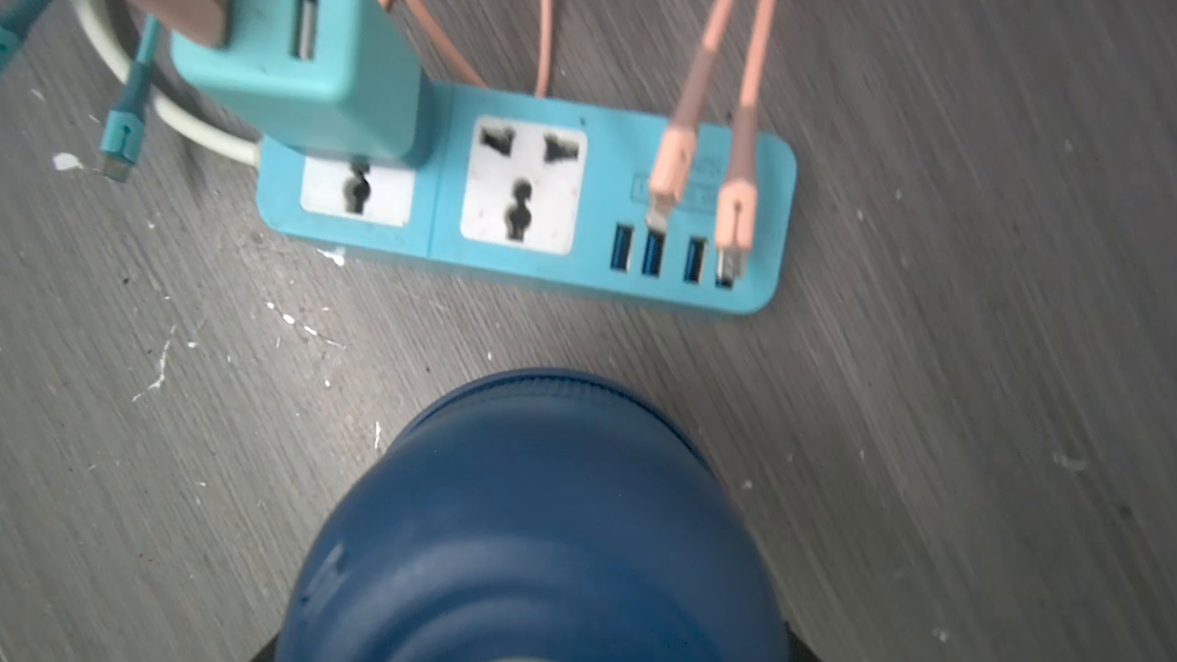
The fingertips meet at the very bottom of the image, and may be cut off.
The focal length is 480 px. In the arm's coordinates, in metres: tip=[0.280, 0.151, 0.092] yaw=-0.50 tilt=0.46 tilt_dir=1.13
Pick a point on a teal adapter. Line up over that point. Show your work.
Teal adapter: at (302, 50)
Where the gripper would land: (563, 640)
Offset right in the picture ≈ -0.054 m
Offset up in the picture ≈ 0.109 m
Picture right, in the arm's axes = (cos(yaw), sin(yaw)) = (cos(-0.50), sin(-0.50)) = (0.878, -0.479)
Picture up, in the arm's axes = (-sin(yaw), cos(yaw)) = (0.479, 0.878)
Move = offset right * picture right + offset up * picture up = -0.054 * (0.878, -0.479) + 0.109 * (0.479, 0.878) = (0.005, 0.122) m
New position = tip + move = (0.280, 0.151) + (0.005, 0.122) = (0.285, 0.273) m
Length of the move = sqrt(0.005^2 + 0.122^2) = 0.122 m
Already lined up (within 0.02 m)? 0.122 >= 0.02, so no
